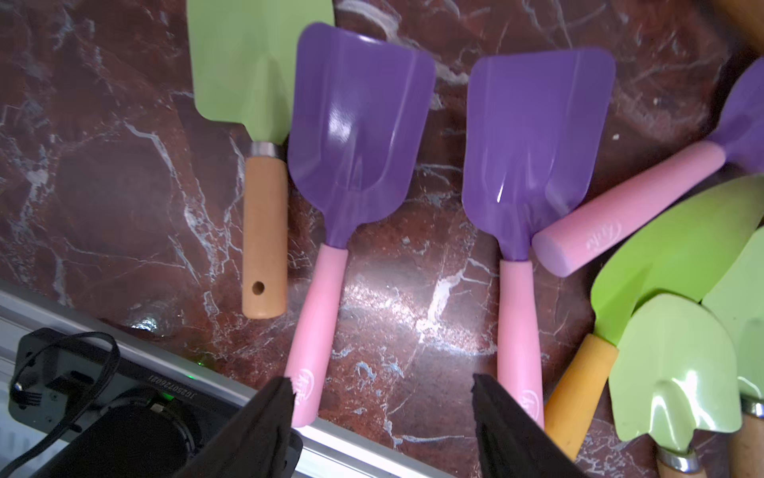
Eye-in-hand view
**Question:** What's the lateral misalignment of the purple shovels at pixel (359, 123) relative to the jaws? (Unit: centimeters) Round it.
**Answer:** 1 centimetre to the left.

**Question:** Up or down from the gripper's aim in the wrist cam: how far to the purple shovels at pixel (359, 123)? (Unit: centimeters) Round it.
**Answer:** 7 centimetres up.

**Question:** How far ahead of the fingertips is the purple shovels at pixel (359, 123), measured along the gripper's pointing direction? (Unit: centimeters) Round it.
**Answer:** About 9 centimetres.

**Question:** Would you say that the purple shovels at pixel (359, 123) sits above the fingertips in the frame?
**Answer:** Yes.

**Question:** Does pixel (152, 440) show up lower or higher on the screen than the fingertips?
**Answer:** Pixel (152, 440) is lower in the image.

